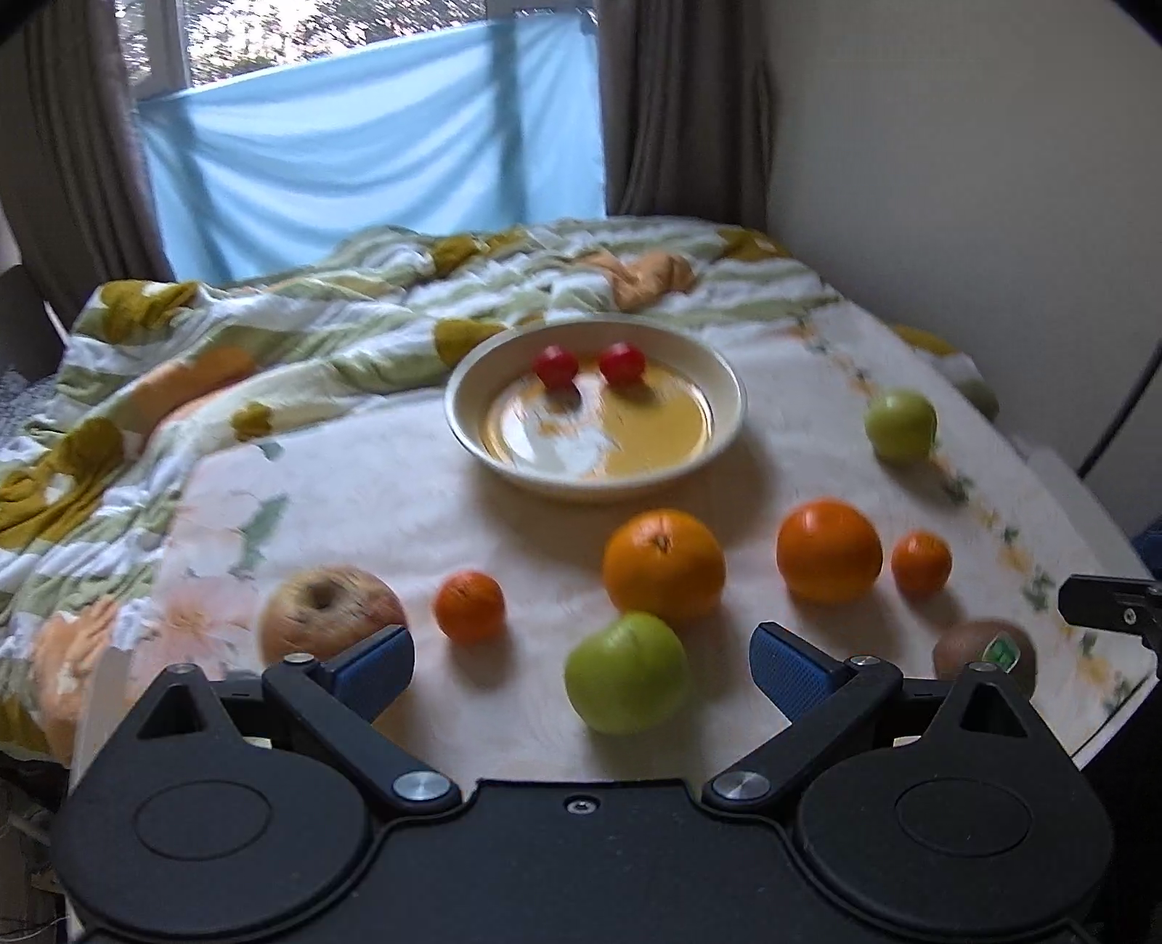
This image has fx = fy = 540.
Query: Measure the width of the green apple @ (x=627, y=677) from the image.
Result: 5.0 cm.
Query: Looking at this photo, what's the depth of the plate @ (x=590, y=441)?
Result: 35.3 cm.
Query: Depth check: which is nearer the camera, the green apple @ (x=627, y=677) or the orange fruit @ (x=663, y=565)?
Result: The green apple.
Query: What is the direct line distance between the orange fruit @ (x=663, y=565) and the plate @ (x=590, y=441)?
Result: 13.9 cm.
